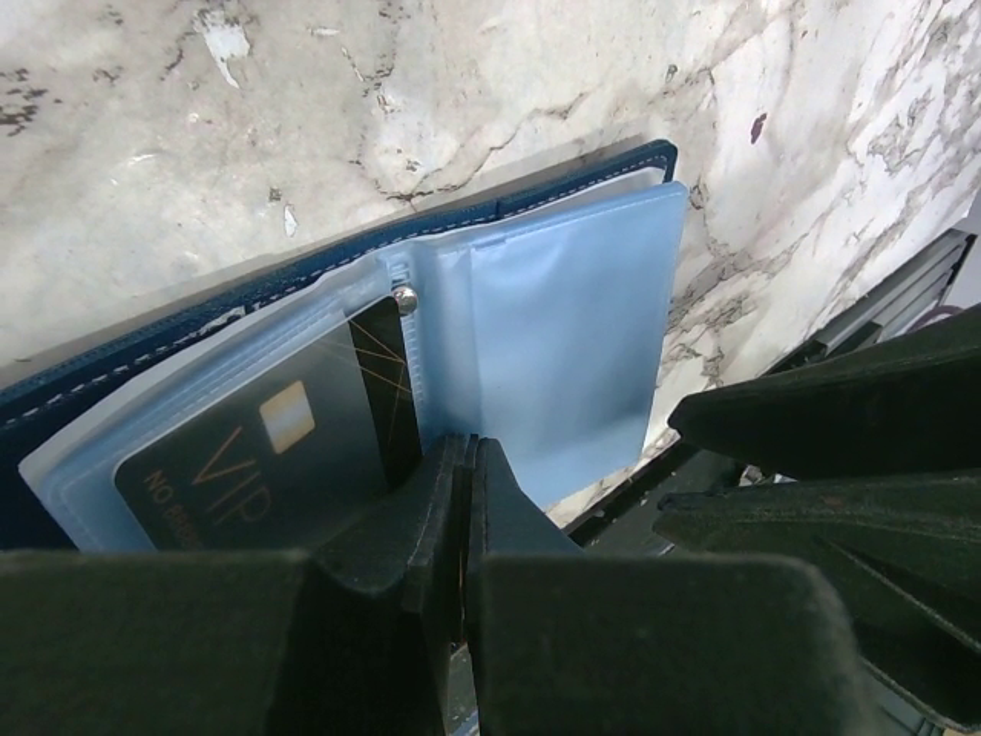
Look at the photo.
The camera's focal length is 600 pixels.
Relative to the jaws, the side-to-side position of the dark card at <278, 463> is 0.030m left.
In camera coordinates, the dark card at <278, 463> has a depth of 0.102m.
